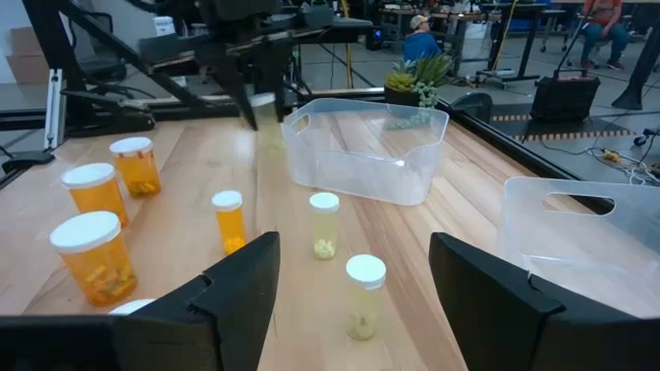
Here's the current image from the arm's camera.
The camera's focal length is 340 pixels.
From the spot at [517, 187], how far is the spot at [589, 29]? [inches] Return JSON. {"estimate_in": 218.5}
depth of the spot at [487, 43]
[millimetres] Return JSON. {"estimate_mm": 4653}
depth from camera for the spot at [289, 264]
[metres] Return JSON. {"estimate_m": 0.324}
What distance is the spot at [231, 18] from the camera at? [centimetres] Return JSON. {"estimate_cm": 27.0}
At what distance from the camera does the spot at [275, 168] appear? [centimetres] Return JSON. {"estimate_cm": 50.2}
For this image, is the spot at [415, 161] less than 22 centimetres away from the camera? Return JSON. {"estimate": false}
